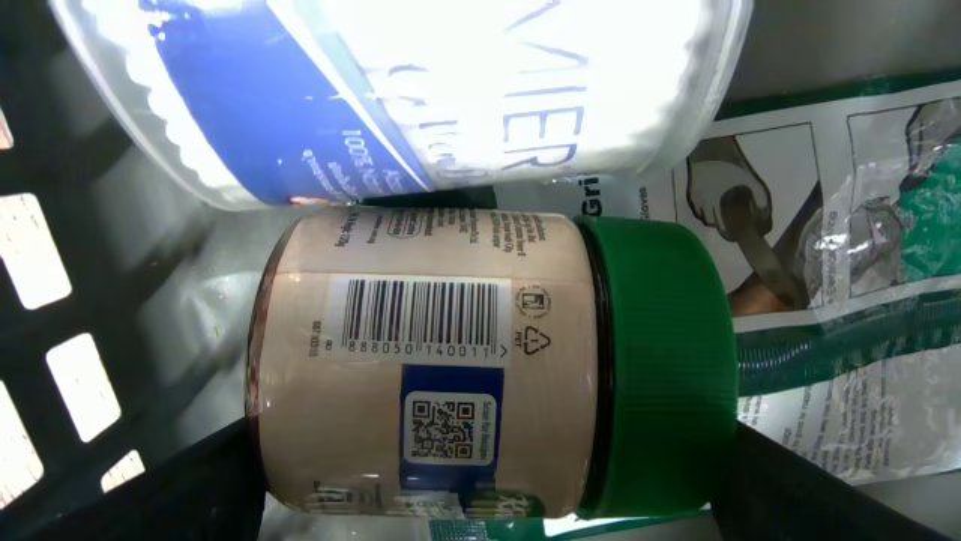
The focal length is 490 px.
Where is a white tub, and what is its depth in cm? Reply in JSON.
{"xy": [451, 83], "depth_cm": 6.8}
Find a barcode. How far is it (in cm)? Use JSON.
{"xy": [424, 313], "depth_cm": 8.1}
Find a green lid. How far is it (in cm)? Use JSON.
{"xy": [661, 367], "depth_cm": 8.1}
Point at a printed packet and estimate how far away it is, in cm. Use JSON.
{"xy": [841, 257], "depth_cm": 13.9}
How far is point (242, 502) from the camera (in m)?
0.085
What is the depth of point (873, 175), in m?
0.133
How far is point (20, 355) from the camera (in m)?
0.111
